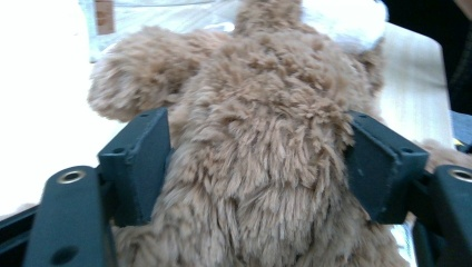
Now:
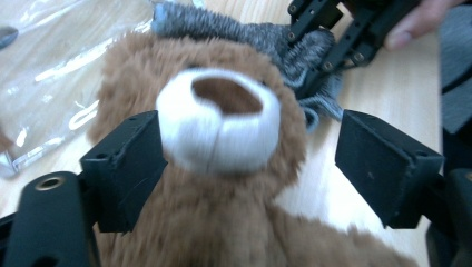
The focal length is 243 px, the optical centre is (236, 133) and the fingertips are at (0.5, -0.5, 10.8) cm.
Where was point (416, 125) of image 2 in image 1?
[435, 124]
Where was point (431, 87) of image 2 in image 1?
[442, 98]
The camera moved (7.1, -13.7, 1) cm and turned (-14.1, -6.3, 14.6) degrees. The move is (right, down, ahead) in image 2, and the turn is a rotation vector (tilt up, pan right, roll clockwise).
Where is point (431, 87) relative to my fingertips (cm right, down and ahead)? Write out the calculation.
Same point in image 1: (442, 98)
Lens distortion: small
With the camera's turn undone = (442, 98) rotated by (14.1, 6.3, -14.6) degrees = (491, -43)
Disparity in y = -43 − 87 = -130 px
Pixels from centre = -43 − 133 = -176 px
Depth = (focal length × move down − pixels from centre × move ahead) / disparity = (243 × (-13.7) − (-176) × 1) / (-130) = (-3329.1 − (-176)) / (-130) = -3153.1 / (-130) = 24.3 cm
Right of the camera ≈ 19.8 cm
Down from the camera ≈ -4.7 cm
From the fingertips = (right, down, depth) − fingertips = (19.8, -4.7, 24.3) − (0.5, -0.5, 10.8) = (19.3, -4.2, 13.5) cm
Is that point where the fingertips would close? no
